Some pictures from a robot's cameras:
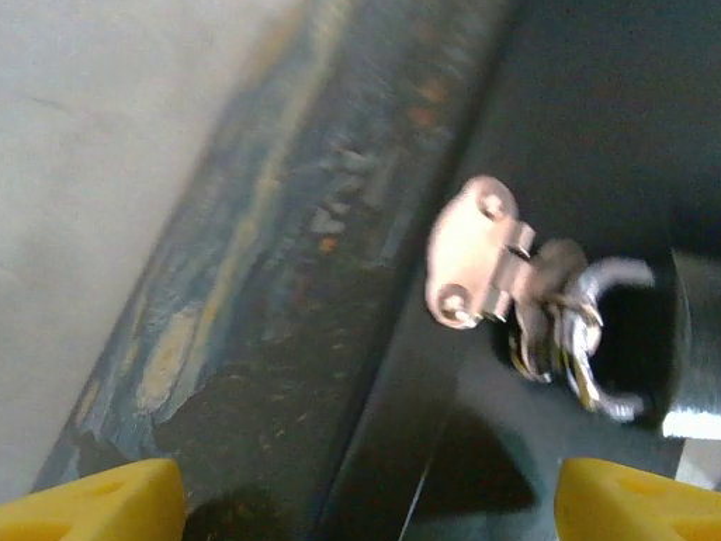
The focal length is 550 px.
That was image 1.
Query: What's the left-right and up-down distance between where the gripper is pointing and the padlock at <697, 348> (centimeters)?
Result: 5.9cm to the right, 1.8cm up
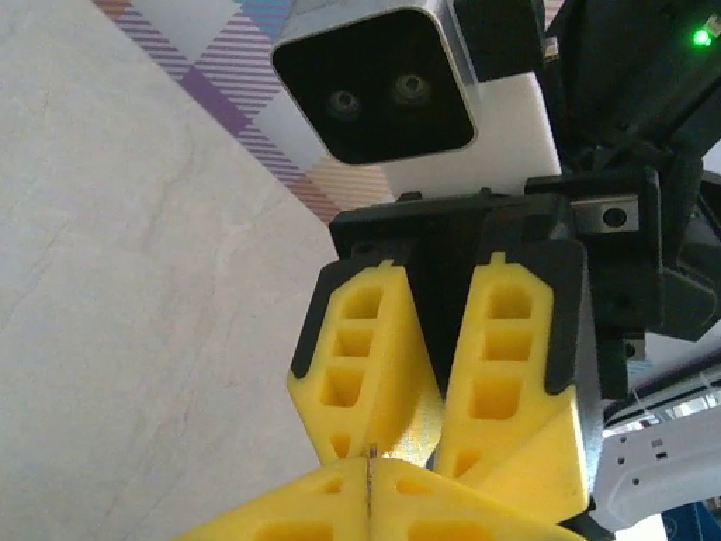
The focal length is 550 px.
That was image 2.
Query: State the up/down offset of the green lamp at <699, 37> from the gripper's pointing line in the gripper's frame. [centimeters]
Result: 6.6cm up
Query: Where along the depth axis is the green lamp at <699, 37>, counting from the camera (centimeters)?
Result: 17.0cm
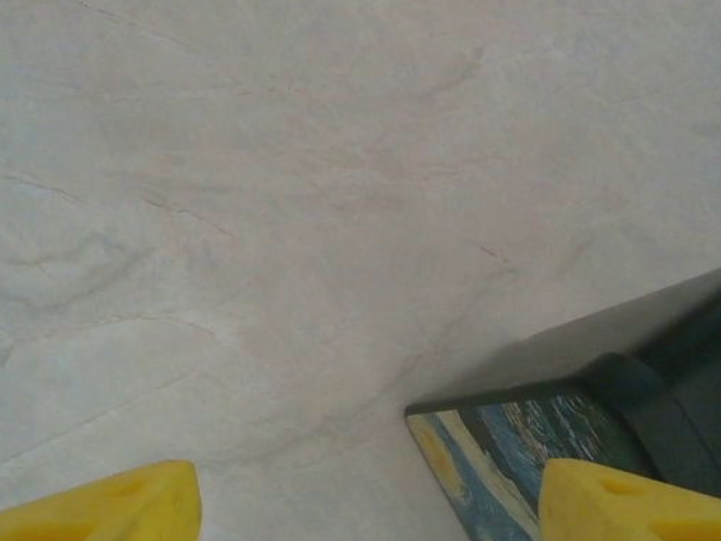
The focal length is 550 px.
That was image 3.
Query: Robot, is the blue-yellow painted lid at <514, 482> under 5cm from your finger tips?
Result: No
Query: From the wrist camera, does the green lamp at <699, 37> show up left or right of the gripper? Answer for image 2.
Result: Right
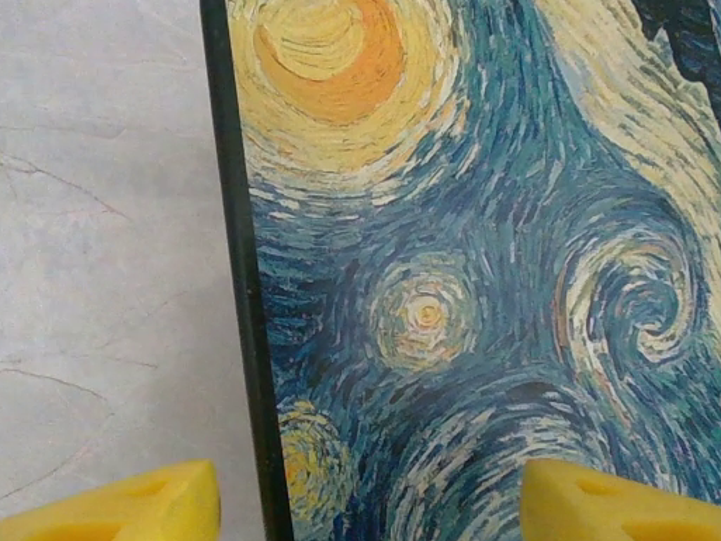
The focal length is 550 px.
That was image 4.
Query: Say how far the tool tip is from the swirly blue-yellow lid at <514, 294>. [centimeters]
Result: 4.4cm
